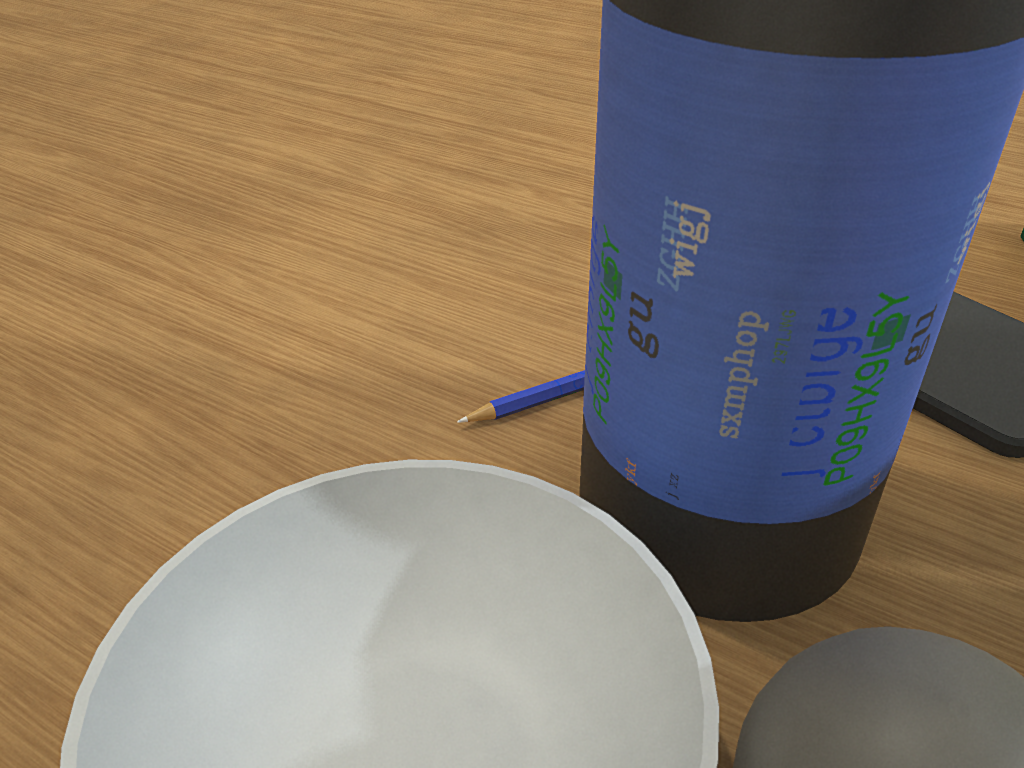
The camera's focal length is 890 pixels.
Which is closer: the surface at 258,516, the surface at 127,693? the surface at 127,693
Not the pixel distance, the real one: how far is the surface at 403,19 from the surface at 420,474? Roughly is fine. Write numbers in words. twenty-two inches
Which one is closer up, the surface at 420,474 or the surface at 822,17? the surface at 822,17
